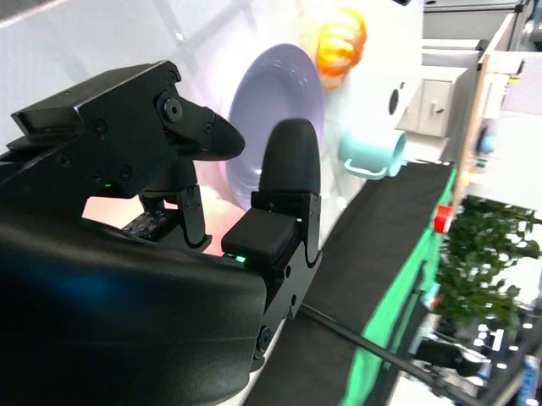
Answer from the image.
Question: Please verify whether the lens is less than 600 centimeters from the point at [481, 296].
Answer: yep

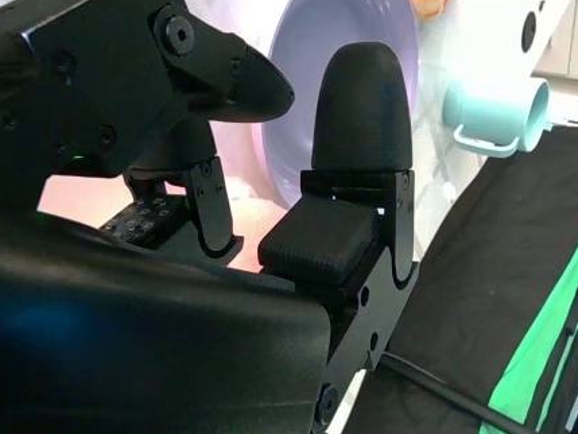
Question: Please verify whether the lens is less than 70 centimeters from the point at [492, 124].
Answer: yep

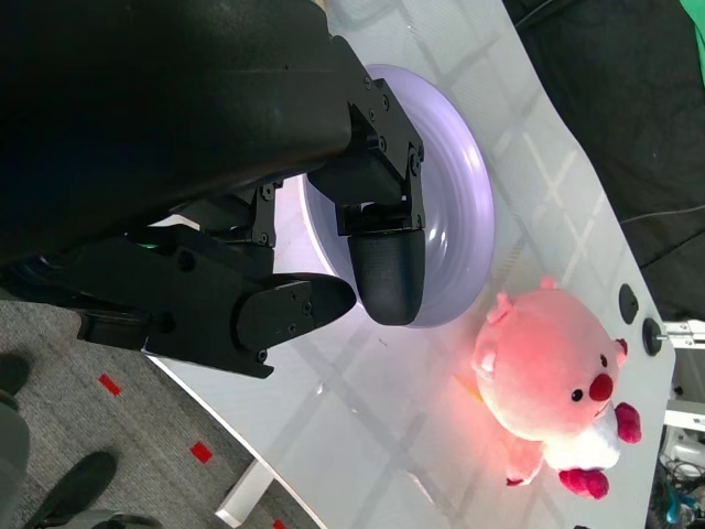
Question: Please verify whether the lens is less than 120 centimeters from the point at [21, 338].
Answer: yep

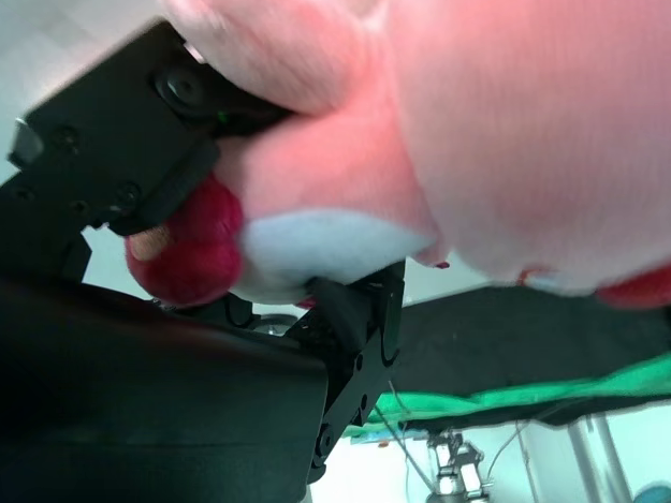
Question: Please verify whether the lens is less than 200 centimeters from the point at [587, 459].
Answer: yep

